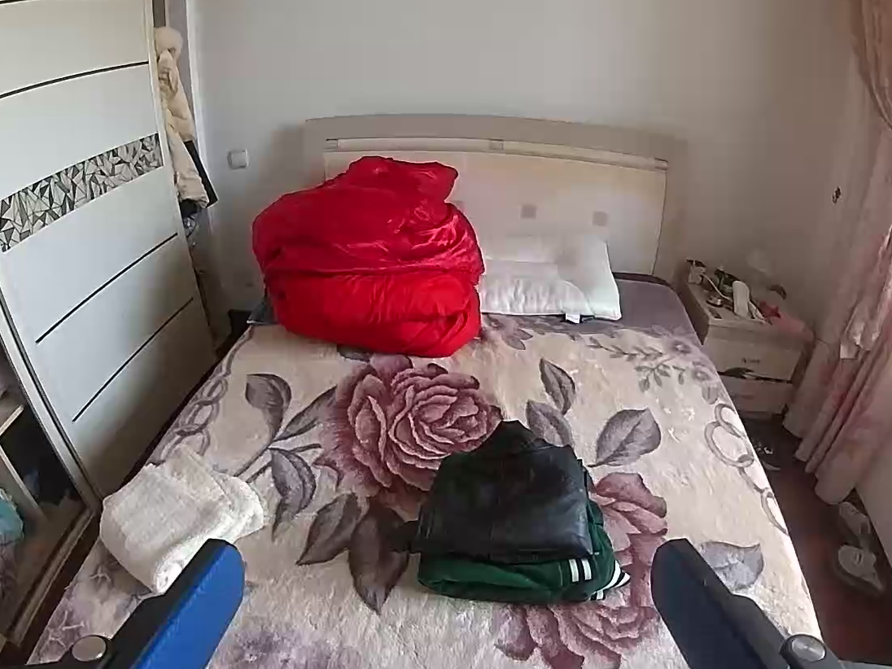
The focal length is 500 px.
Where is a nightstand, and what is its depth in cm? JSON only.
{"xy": [746, 332], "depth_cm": 173.8}
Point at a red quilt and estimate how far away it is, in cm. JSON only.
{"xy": [371, 254], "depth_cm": 120.8}
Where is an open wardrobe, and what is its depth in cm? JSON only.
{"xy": [59, 233], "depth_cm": 121.4}
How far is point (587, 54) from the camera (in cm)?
142.6
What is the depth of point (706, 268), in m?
1.872
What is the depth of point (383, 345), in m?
1.284
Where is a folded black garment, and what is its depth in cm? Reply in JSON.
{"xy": [505, 495], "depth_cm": 82.8}
